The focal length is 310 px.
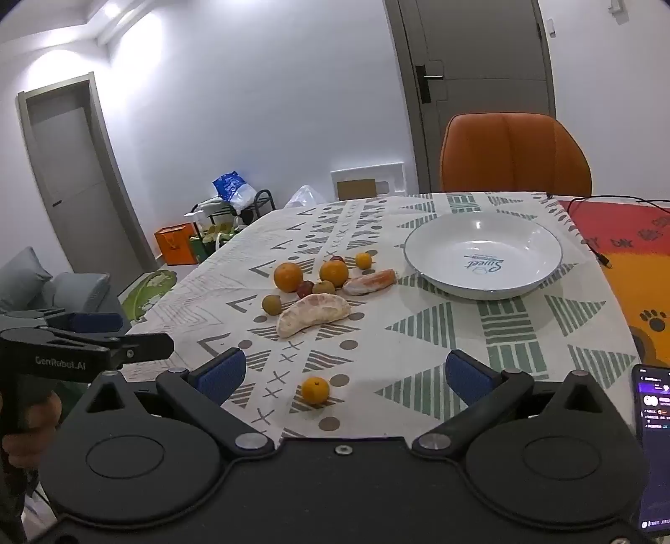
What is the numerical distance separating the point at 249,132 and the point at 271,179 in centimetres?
37.1

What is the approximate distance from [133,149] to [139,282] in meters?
1.243

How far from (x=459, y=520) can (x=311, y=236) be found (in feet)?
1.851

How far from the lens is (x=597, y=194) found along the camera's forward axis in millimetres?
1047

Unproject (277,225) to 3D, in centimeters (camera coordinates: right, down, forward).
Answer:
(-14.9, -11.4, 68.4)

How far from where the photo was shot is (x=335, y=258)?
445mm

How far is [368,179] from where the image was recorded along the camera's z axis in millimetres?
1838

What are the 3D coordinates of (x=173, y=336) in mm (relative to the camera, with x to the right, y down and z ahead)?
(-241, 85, 388)

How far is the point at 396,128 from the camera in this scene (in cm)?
166.5

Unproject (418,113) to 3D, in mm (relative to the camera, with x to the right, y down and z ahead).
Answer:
(425, -928, 1579)

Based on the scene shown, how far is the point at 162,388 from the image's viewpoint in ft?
0.238

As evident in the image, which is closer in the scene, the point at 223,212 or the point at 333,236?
the point at 333,236

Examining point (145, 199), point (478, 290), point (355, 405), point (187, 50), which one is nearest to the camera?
point (355, 405)

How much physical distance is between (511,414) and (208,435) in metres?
0.075

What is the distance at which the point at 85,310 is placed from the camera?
1.201 metres

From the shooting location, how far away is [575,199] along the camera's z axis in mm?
489

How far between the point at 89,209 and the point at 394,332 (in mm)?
2860

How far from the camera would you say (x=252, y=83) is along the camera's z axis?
1.693 meters

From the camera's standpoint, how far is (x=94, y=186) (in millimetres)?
2005

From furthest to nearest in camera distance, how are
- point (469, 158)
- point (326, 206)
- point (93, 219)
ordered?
1. point (93, 219)
2. point (469, 158)
3. point (326, 206)

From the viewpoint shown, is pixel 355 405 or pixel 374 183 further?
pixel 374 183

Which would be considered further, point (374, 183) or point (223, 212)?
point (223, 212)

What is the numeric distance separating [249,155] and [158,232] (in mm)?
1204
